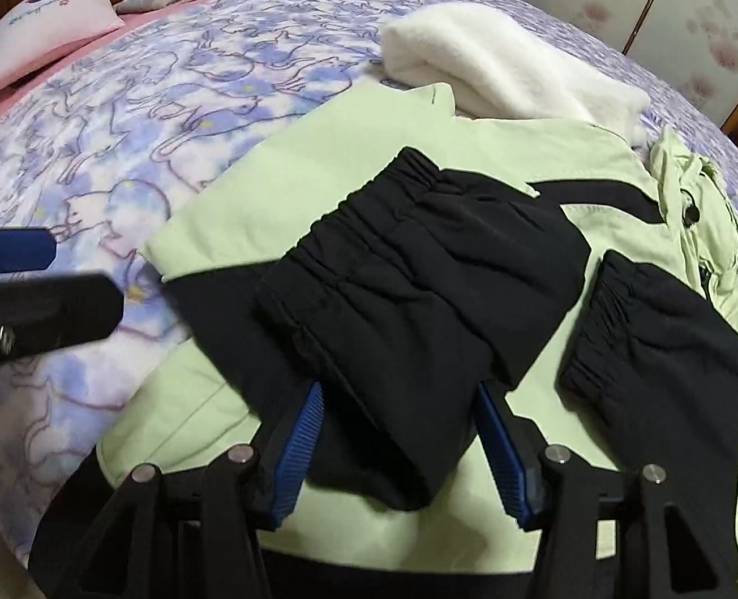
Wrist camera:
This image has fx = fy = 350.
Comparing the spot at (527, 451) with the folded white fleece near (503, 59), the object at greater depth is the folded white fleece near (503, 59).
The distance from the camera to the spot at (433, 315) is 11.3 centimetres.
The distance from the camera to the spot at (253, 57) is 29.9 centimetres.
